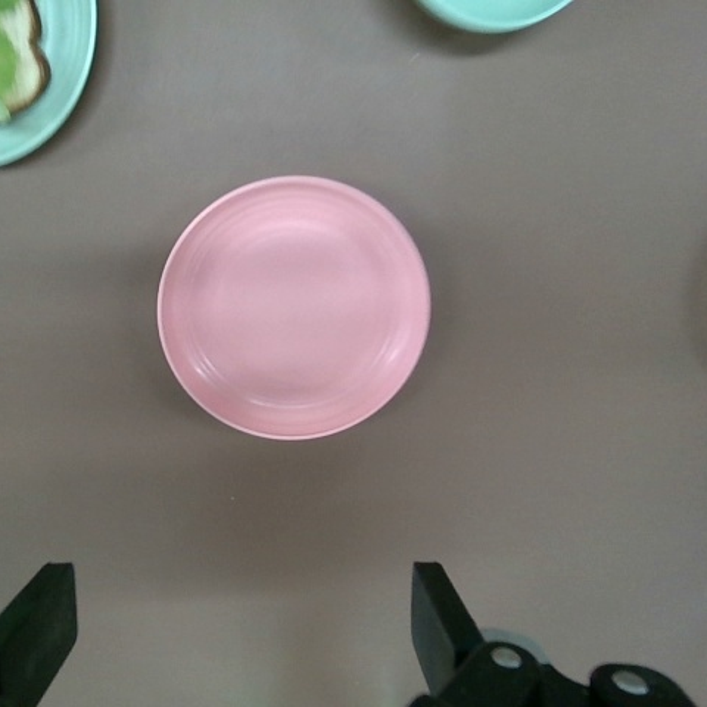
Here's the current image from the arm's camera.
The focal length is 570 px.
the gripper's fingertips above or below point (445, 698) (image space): above
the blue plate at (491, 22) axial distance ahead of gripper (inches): 8
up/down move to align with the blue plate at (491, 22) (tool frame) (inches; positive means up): 10
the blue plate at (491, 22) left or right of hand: right
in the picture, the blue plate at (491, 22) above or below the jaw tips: above
